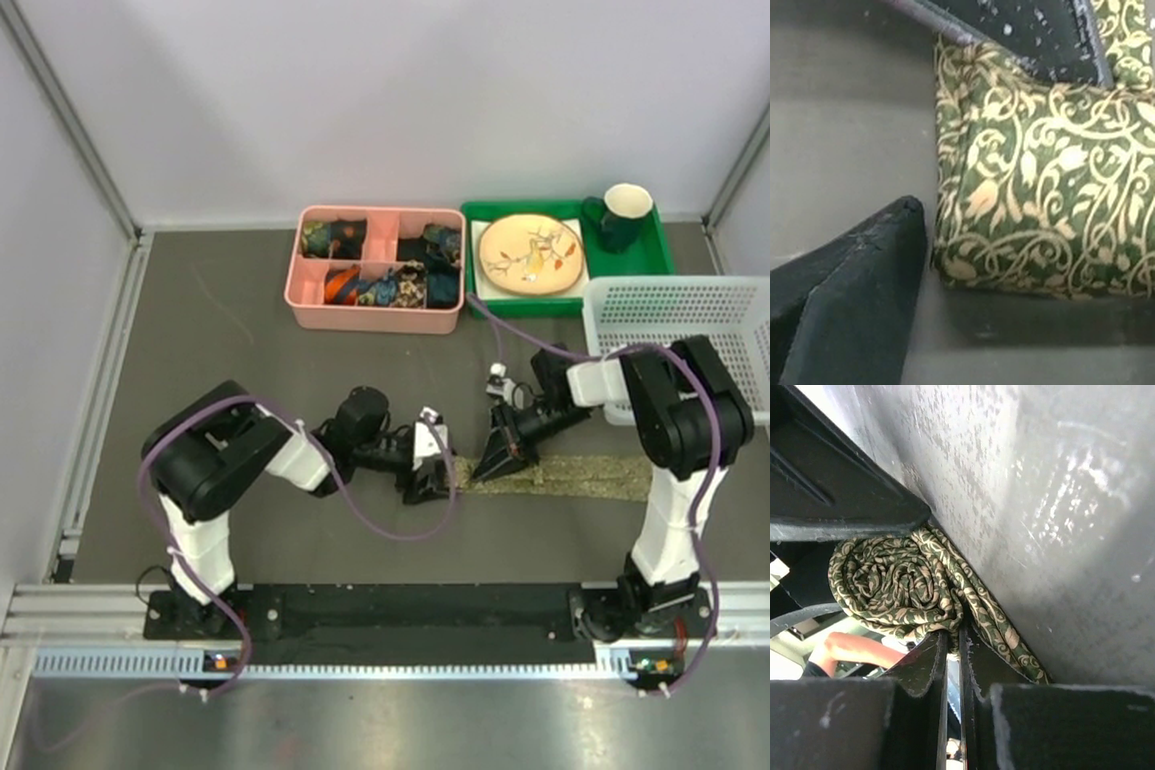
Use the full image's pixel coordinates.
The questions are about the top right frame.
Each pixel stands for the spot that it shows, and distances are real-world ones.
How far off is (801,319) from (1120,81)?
10.0 centimetres

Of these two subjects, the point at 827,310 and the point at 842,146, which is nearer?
the point at 827,310

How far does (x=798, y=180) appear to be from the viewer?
17.0 cm

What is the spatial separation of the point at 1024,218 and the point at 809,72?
0.298ft

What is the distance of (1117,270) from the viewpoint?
0.12 m

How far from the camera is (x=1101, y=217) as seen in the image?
11.6 centimetres

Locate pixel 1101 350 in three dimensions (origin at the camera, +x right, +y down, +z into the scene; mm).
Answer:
(33, 38, 144)

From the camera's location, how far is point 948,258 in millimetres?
123

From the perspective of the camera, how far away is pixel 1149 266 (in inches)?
4.64

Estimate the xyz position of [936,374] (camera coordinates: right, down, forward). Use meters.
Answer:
(-0.006, 0.043, 0.150)

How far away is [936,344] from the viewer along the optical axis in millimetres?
152

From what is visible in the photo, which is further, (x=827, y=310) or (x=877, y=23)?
(x=877, y=23)

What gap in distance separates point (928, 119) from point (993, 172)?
0.176ft

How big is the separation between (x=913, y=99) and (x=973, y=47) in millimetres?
35

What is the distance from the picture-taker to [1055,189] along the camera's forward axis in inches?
4.62

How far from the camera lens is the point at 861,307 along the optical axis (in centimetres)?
10.9

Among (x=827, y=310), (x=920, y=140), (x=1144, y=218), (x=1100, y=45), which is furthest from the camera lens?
(x=920, y=140)
